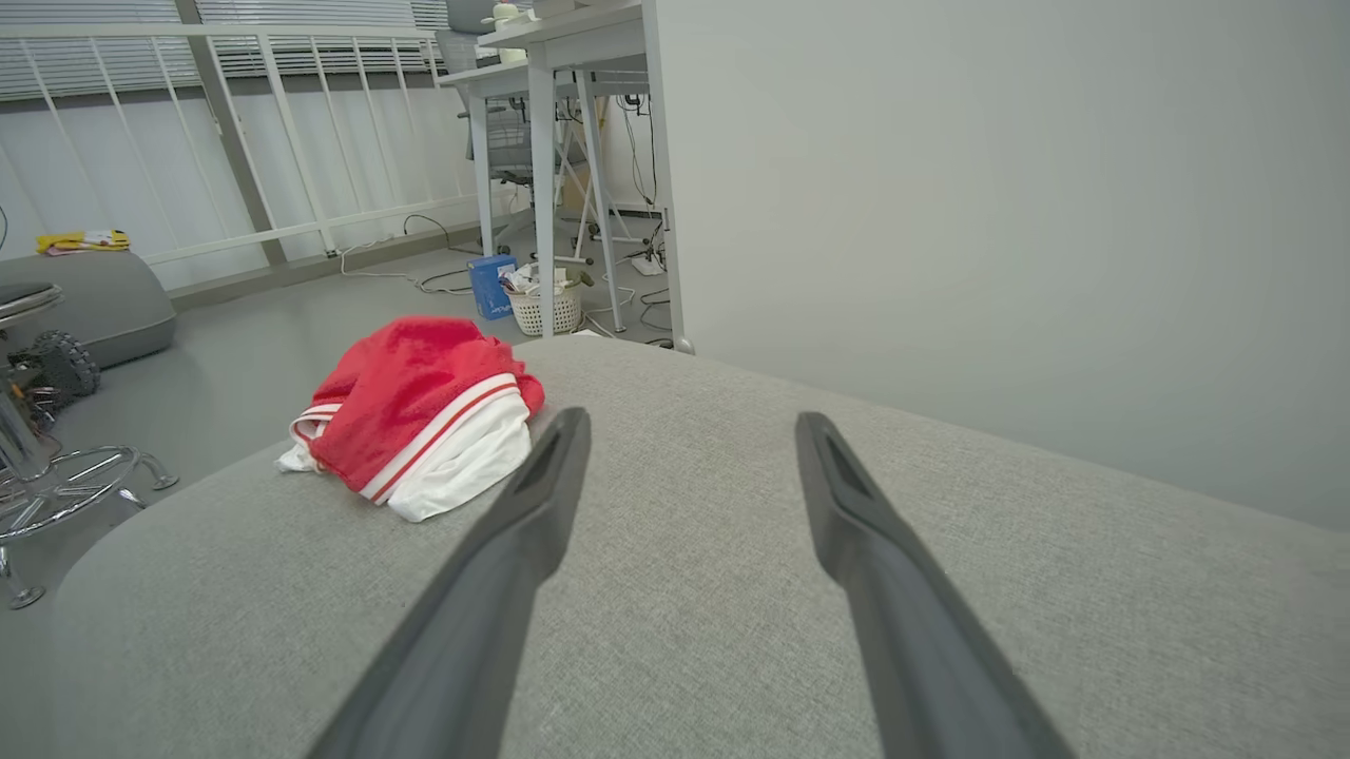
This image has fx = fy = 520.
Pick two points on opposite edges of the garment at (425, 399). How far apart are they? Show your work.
Actual span ≈ 15.3 cm
Edges: (384, 503), (457, 320)
Span in the image = √((457 - 384)² + (503 - 320)²) = 197 px
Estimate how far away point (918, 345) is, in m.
0.594
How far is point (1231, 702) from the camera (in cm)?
18.3
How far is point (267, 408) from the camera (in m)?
1.347
